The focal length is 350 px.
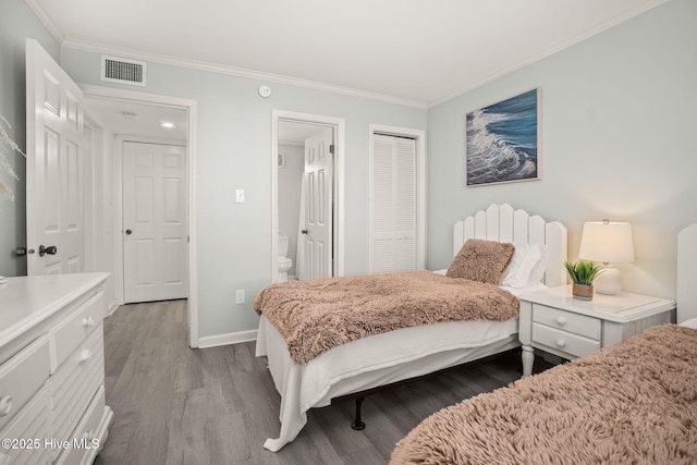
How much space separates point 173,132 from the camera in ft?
14.3

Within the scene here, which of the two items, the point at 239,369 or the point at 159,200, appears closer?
the point at 239,369

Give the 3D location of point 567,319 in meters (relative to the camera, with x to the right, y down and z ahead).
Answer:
(1.28, 0.51, 2.02)

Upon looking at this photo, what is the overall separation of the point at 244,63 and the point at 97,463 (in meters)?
2.87

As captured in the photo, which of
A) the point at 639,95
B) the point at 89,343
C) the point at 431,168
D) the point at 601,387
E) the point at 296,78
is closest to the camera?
the point at 601,387

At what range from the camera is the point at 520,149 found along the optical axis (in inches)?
116

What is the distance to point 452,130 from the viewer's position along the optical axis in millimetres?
3666

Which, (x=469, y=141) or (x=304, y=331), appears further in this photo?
(x=469, y=141)

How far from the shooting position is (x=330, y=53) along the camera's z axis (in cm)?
279

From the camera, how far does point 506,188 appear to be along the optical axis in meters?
3.11

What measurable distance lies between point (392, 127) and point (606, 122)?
196 centimetres

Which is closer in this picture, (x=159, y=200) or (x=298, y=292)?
(x=298, y=292)

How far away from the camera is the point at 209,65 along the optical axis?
117 inches

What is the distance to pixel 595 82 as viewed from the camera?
7.94 ft

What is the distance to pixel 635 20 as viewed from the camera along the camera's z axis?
219 cm

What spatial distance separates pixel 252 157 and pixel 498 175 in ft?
7.37

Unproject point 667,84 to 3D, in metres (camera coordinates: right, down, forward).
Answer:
(1.90, -0.88, 2.07)

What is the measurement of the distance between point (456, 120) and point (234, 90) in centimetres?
221

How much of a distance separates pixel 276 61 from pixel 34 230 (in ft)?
6.84

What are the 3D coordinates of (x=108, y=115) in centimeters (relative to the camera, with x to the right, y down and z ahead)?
(-257, -125, 370)

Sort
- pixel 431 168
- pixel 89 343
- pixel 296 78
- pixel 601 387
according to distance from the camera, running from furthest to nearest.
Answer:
pixel 431 168, pixel 296 78, pixel 89 343, pixel 601 387

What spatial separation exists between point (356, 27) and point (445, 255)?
2.38 meters

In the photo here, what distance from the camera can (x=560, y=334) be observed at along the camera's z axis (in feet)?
6.75
